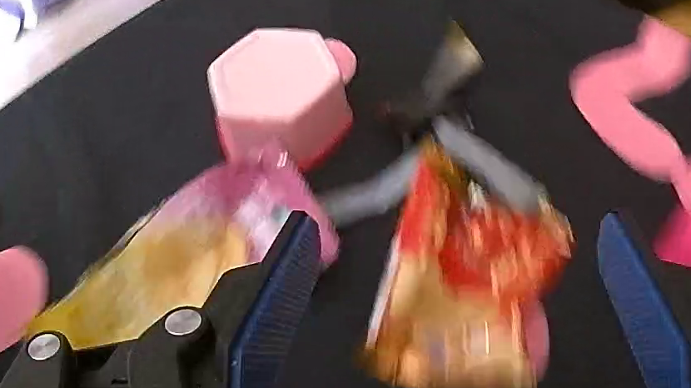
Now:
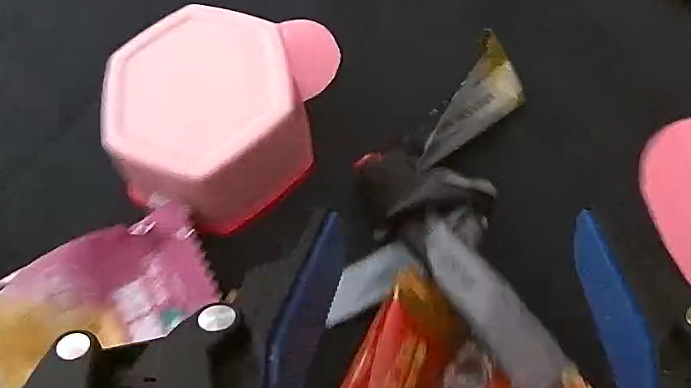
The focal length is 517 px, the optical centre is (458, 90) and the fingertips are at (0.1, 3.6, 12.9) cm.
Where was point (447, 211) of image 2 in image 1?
[448, 113]
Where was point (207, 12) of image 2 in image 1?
[270, 32]
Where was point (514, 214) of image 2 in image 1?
[490, 130]
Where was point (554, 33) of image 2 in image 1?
[496, 21]
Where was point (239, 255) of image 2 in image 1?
[315, 182]
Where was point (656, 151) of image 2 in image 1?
[579, 77]
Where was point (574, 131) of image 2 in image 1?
[520, 76]
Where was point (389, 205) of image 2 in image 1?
[408, 126]
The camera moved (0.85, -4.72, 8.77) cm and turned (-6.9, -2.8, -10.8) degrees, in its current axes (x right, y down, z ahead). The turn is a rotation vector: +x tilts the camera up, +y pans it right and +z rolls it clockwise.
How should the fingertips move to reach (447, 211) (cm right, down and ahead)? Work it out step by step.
Same point in image 1: (448, 113)
Lens distortion: small
Without the rotation = (448, 113) rotated by (6.9, 2.8, 10.8) degrees = (475, 51)
Disparity in y = 51 - 211 = -160 px
Pixels from centre = 51 - 90 = -39 px
Depth = (focal length * move down - pixels from centre * move ahead) / disparity = (517 * (-4.72) - (-39) * 8.77) / (-160) = (-2440.24 - (-342.03)) / (-160) = -2098.21 / (-160) = 13.1 cm
Right of the camera = (x - centre x) * depth / focal length = (447 - 458) * 13.1 / 517 = -0.3 cm
Down from the camera = (y - centre y) * depth / focal length = (211 - 90) * 13.1 / 517 = 3.1 cm
Offset = (right, down, depth) - fingertips = (-0.3, 3.1, 13.1) - (0.1, 3.6, 12.9) = (-0.4, -0.5, 0.2) cm
Between the fingers? yes
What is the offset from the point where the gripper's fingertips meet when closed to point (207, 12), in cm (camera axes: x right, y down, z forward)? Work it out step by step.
Same point in image 1: (270, 32)
Lens distortion: too large to triangulate
Depth ≈ 15.0 cm
Right of the camera ≈ -8.0 cm
Down from the camera ≈ -2.5 cm
Offset = (right, down, depth) - fingertips = (-8.0, -2.5, 15.0) - (0.1, 3.6, 12.9) = (-8.1, -6.1, 2.1) cm
Between the fingers? no
